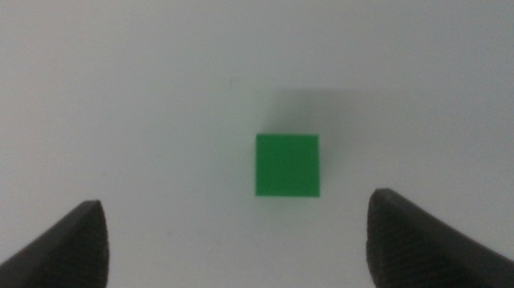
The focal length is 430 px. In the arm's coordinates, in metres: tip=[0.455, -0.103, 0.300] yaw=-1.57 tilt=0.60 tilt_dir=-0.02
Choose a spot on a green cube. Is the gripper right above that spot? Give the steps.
Green cube: pixel (287, 165)
Going straight down, the gripper lands at: (231, 223)
Error right in the picture ≈ 0.043 m
Error up in the picture ≈ 0.043 m
Picture right, in the arm's axes = (cos(yaw), sin(yaw)) = (cos(-1.57), sin(-1.57)) = (0.001, -1.000)
Picture up, in the arm's axes = (-sin(yaw), cos(yaw)) = (1.000, 0.001)
Move = error right * picture right + error up * picture up = 0.043 * (0.001, -1.000) + 0.043 * (1.000, 0.001) = (0.043, -0.043) m
New position = tip + move = (0.455, -0.103) + (0.043, -0.043) = (0.498, -0.146) m
Distance to move = sqrt(0.043^2 + (-0.043)^2) = 0.061 m
Lined up (within 0.02 m)? 0.061 >= 0.02, so no
